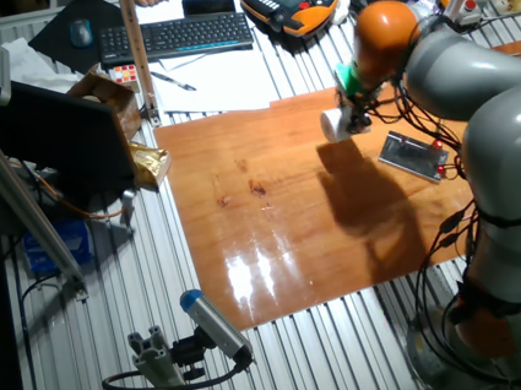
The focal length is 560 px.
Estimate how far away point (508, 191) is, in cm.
77.5
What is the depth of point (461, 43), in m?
0.897
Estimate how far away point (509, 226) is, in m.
0.836
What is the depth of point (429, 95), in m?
0.906
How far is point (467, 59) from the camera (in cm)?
87.3
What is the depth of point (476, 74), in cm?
86.3
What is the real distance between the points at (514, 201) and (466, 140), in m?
0.110
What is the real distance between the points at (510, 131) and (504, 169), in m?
0.052
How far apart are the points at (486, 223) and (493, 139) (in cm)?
19.0
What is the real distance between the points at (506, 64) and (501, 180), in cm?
20.5
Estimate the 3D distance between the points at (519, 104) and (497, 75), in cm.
11.4
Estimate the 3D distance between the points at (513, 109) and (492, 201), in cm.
13.7
